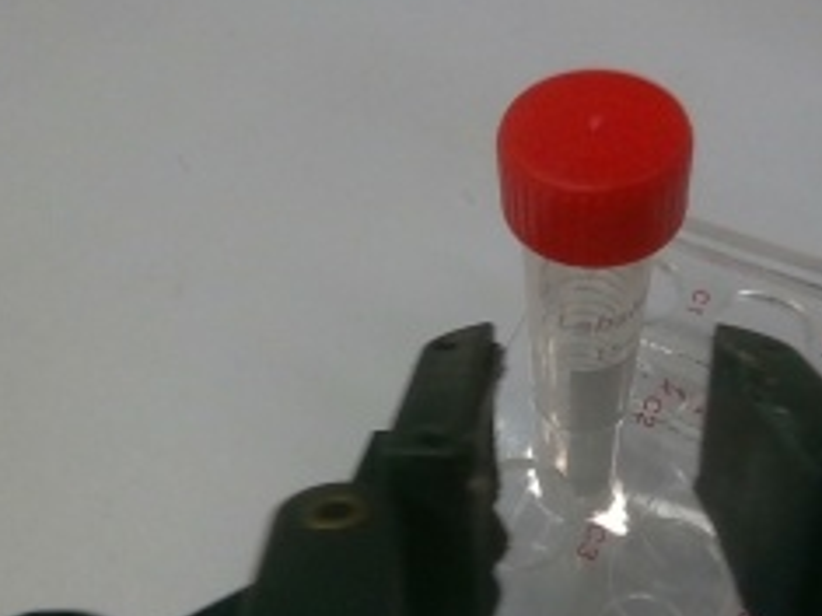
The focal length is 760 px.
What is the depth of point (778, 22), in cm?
29.5
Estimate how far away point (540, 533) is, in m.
0.174
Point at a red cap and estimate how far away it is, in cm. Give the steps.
Pixel: (596, 131)
Edges: (501, 169), (687, 169)
Size in the image = 687 - 501 = 186 px
Physical size ~ 1.9 cm
Distance = focal length * physical size / size in the image = 760 * 1.9 / 186 = 7.8 cm
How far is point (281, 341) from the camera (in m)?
0.221
